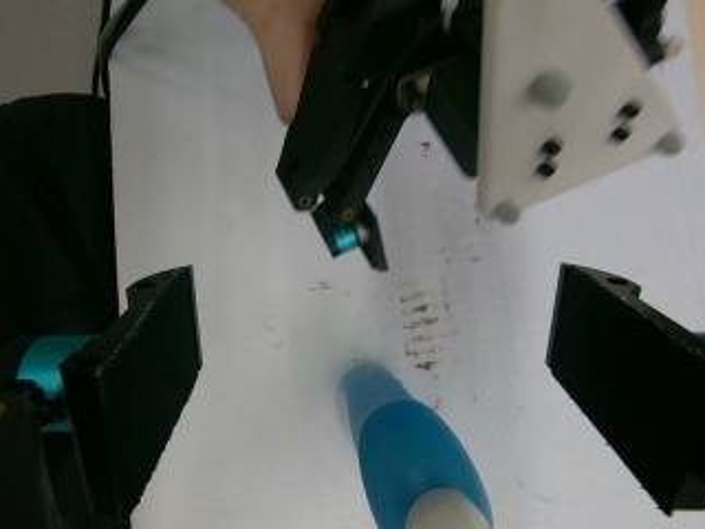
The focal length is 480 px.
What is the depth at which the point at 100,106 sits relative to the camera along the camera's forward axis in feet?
1.367

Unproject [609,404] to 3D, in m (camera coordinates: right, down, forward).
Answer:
(0.046, 0.025, 0.089)

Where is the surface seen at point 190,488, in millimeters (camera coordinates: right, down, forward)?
(-125, 172, 360)

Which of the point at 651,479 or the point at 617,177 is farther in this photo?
the point at 617,177

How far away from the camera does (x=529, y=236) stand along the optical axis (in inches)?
15.92

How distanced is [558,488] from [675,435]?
14.57 inches

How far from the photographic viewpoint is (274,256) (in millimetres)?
382

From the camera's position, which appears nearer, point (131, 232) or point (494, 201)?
point (494, 201)

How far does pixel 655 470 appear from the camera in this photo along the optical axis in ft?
0.254

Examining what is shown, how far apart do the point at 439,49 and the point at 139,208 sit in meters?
0.312

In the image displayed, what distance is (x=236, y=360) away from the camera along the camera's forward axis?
372 mm

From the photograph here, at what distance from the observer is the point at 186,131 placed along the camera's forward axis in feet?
1.253

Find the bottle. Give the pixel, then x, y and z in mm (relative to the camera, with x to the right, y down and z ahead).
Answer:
(419, 457), at (29, 83, 208)

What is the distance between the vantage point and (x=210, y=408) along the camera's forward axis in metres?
0.367

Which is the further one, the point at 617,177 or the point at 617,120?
the point at 617,177

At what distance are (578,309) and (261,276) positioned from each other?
305 millimetres

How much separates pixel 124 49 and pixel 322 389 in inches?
12.63

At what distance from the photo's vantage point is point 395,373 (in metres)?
0.384
